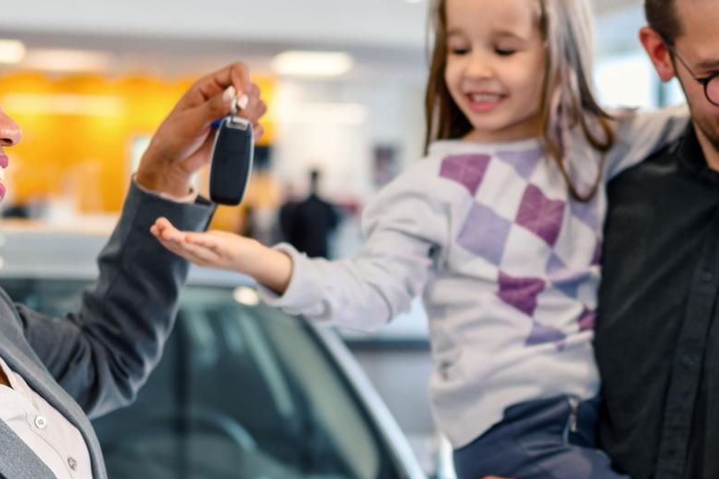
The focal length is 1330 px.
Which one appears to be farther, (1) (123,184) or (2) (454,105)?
(1) (123,184)

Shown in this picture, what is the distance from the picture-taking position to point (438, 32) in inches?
71.0

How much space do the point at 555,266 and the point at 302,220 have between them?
9989 mm

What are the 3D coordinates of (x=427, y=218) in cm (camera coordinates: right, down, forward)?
(9, -3, 169)

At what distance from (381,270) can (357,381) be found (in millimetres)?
860

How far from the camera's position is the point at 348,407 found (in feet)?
8.03

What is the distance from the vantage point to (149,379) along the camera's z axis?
2.49 m

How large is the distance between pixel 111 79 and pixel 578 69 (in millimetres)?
11353

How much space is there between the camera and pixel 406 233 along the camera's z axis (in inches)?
66.7

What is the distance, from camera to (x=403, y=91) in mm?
13525

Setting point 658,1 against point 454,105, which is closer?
point 658,1

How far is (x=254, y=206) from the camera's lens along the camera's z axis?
1308cm

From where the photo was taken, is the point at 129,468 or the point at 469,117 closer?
the point at 469,117

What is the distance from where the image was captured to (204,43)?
12.0 meters

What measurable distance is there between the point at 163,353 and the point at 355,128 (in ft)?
36.2

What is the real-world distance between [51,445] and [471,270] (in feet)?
2.11

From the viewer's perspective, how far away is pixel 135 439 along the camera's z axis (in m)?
2.37

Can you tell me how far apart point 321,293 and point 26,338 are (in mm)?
328

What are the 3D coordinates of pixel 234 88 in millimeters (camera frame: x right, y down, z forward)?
(-140, -170, 1556)

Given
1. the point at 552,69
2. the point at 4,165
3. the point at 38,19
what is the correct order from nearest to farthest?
1. the point at 4,165
2. the point at 552,69
3. the point at 38,19

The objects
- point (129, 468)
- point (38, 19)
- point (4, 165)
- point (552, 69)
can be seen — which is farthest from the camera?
point (38, 19)

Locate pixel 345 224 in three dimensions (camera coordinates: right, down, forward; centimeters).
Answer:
(-13, -14, 1303)

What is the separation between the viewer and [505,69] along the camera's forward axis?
1.71 meters
